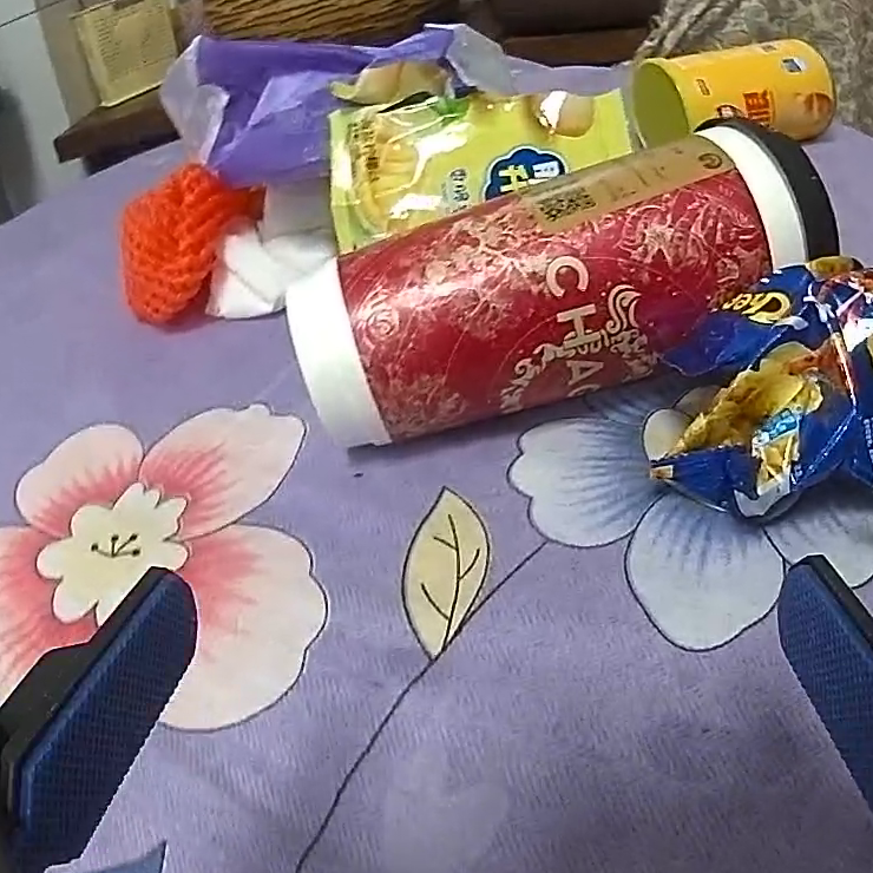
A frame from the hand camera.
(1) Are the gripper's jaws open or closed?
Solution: The gripper is open.
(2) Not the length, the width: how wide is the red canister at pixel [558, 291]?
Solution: 6.8cm
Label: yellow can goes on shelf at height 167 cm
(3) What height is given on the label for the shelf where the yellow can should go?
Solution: The label gives a height of 167 cm.
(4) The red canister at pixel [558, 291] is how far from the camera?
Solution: 21.3cm
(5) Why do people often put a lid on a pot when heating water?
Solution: A lid keeps the heat in, so the water boils faster.
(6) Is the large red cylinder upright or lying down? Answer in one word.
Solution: Lying
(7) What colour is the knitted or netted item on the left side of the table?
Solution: It is bright orange-red.
